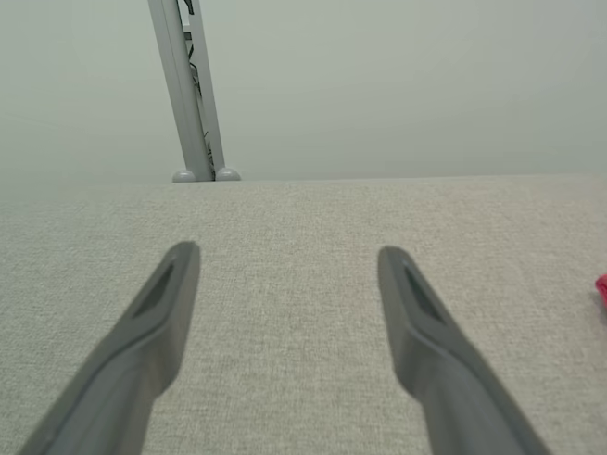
**depth check: the spot at 354,363 beyond the spot at 356,96? (Y/N)**
N.

**The spot at 498,114 is how far from the camera? Report lengths in centimetres.**
62.7 centimeters.

**Tell me which of the spot at 570,224 and the spot at 242,442 sits nearer to the lens.**
The spot at 242,442.

**Between the spot at 350,246 and the spot at 192,145, which is at greater depth?**
The spot at 192,145.

